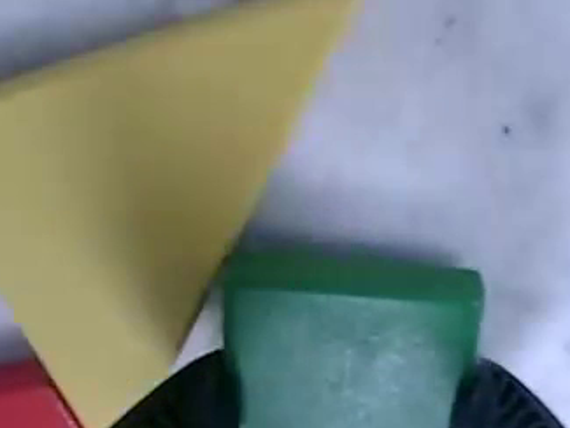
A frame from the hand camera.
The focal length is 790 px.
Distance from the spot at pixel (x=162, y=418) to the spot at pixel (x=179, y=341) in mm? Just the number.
16

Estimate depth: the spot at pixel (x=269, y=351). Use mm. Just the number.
115

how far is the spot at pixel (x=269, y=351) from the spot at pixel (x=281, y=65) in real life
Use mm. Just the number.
42

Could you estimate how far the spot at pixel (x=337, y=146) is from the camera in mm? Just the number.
110

